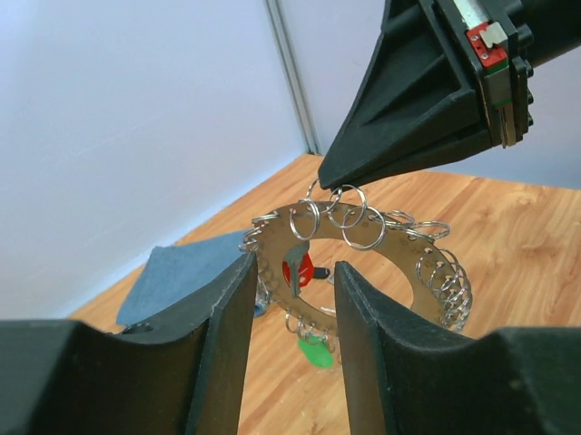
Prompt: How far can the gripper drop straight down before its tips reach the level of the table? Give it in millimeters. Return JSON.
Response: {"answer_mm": 264}

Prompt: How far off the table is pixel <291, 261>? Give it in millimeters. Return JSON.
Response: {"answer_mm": 224}

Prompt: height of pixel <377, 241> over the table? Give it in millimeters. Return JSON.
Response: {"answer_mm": 242}

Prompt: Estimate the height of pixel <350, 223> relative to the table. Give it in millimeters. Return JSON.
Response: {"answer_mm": 252}

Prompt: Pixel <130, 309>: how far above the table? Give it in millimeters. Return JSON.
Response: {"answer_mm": 26}

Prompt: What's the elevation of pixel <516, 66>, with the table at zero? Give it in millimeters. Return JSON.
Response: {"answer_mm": 313}

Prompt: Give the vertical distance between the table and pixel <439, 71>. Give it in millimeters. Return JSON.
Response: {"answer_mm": 313}

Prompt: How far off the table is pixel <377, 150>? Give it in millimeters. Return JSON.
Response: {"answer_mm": 287}

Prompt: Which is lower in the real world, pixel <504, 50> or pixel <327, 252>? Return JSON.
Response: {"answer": "pixel <327, 252>"}

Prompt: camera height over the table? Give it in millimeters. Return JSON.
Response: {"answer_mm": 357}

